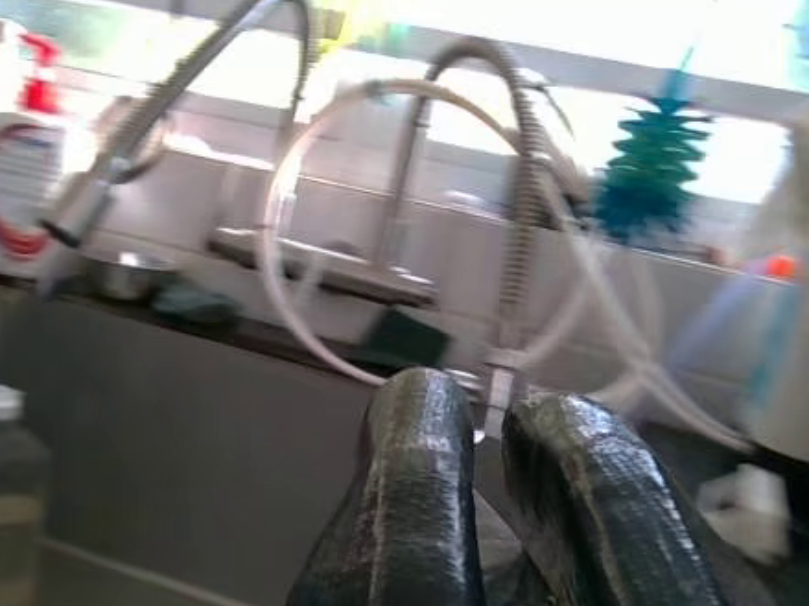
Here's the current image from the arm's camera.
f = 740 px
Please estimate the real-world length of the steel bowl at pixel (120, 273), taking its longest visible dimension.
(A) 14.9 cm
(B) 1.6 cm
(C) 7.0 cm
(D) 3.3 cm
(C)
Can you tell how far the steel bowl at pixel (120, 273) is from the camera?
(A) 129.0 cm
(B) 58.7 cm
(B)
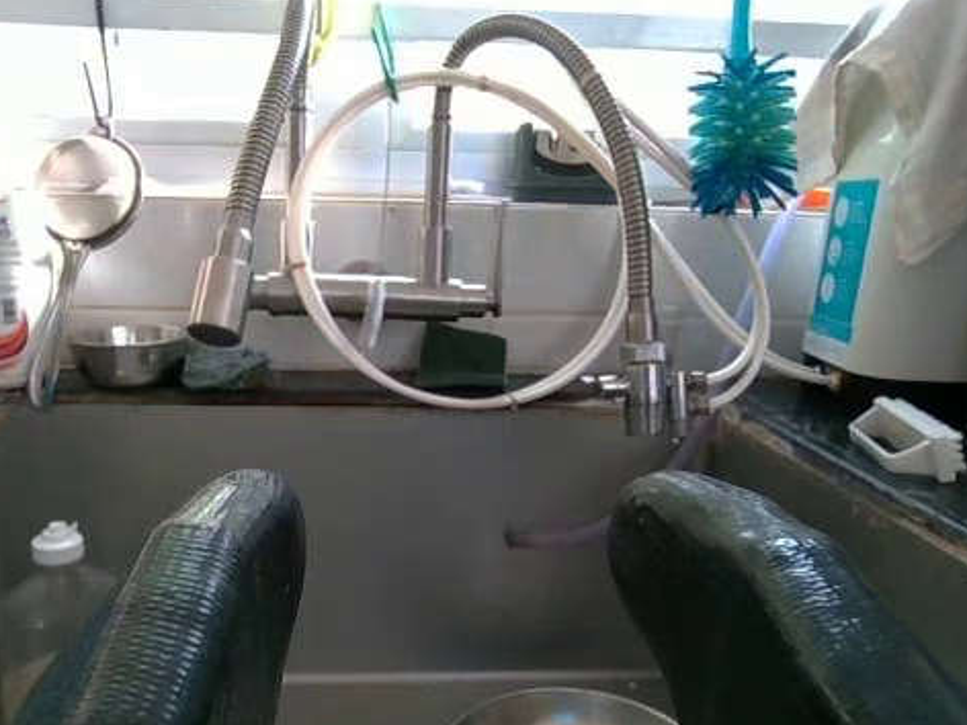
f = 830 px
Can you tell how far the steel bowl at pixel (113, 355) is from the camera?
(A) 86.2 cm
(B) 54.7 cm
(B)
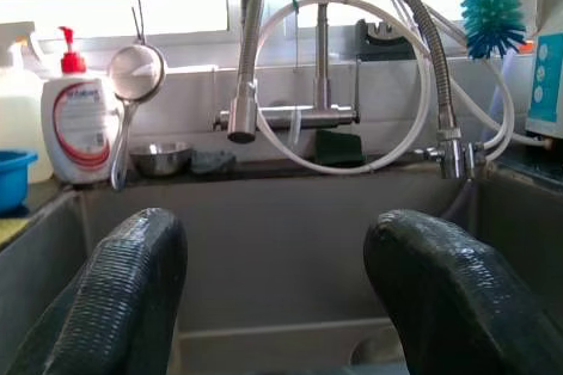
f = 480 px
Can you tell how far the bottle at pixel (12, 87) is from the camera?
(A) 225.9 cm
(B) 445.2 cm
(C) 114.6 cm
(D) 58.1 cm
(D)
